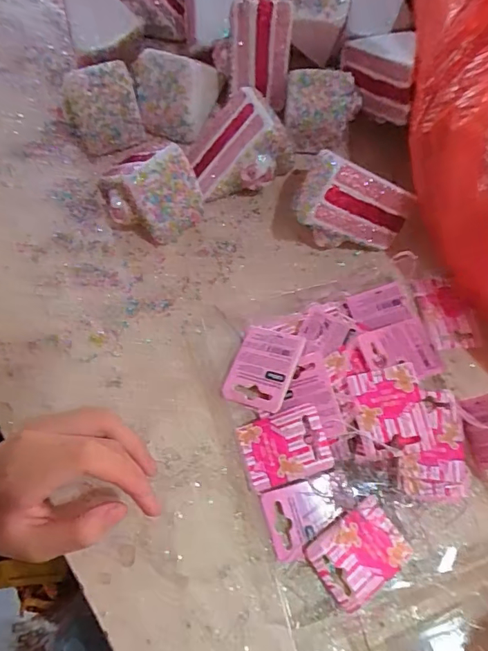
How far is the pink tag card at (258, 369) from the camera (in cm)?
32.6
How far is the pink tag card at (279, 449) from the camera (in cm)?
30.5
